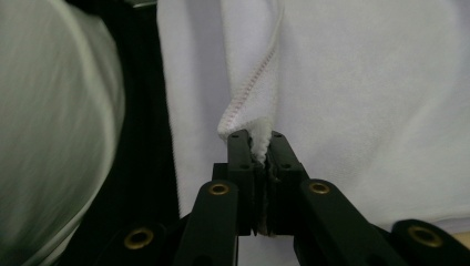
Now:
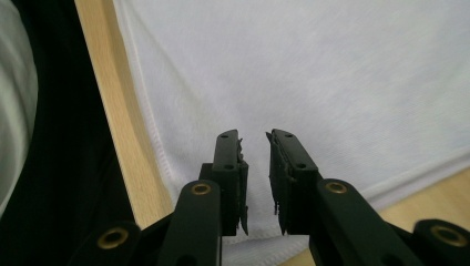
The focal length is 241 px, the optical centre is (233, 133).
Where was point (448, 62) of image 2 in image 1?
out of view
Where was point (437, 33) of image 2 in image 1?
out of view
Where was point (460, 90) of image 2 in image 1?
out of view
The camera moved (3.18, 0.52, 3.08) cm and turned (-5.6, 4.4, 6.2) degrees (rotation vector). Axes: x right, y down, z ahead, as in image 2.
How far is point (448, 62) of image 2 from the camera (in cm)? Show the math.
Same point in image 1: out of view, so can't triangulate
Depth by eye ≈ 19.5 cm
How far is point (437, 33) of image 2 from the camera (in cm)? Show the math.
Same point in image 1: out of view, so can't triangulate
Depth by eye ≈ 20.7 cm
